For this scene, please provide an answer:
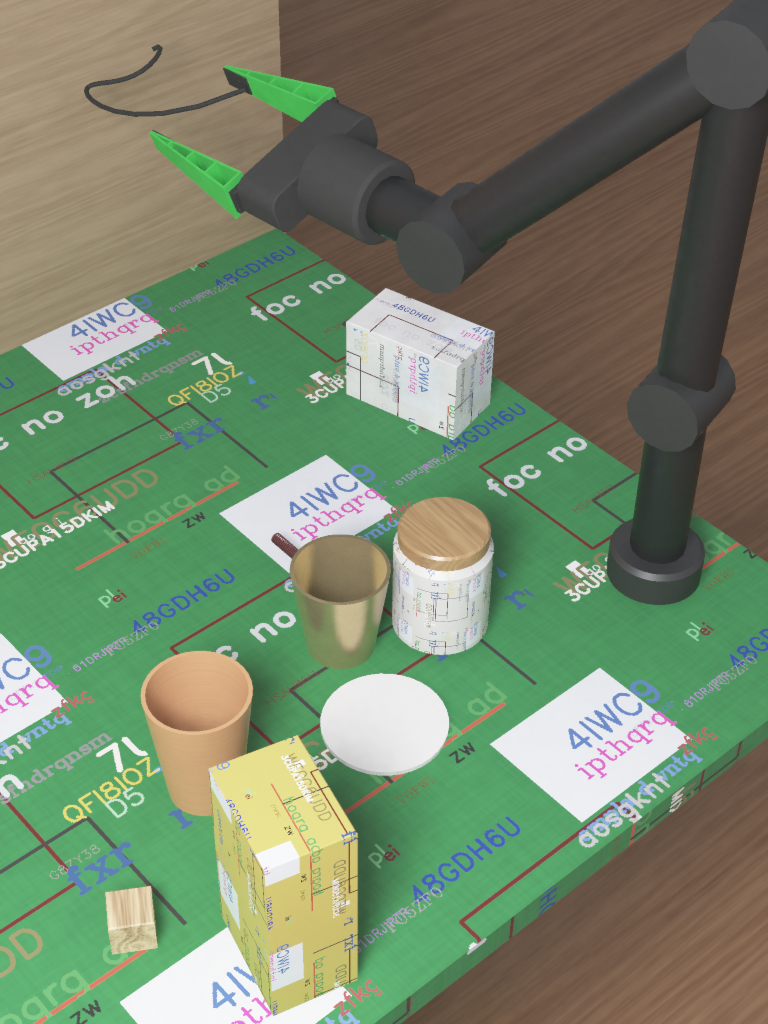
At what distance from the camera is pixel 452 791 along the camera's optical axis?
4.225 feet

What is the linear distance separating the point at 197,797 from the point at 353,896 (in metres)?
0.191

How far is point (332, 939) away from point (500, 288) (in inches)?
72.31

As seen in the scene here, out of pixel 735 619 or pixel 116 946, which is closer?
pixel 116 946

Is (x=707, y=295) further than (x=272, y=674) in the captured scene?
No

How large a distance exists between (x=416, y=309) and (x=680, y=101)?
0.483m

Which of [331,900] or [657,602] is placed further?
[657,602]

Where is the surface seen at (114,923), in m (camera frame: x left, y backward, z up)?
(0.180, -1.164, -0.275)

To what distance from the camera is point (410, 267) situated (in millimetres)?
1290

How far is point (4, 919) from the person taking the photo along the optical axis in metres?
1.202

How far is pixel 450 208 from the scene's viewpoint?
1.268 metres

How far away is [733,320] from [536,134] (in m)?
0.631

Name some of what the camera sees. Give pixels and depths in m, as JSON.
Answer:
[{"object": "box", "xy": [286, 873], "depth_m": 1.052}]

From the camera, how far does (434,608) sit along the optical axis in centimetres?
134.5

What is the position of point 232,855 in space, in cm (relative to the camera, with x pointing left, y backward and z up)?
(9.6, -111.0, -21.9)

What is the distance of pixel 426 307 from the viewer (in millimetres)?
1590

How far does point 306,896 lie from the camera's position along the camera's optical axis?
107.7 centimetres

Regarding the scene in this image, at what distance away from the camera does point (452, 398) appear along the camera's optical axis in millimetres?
1551
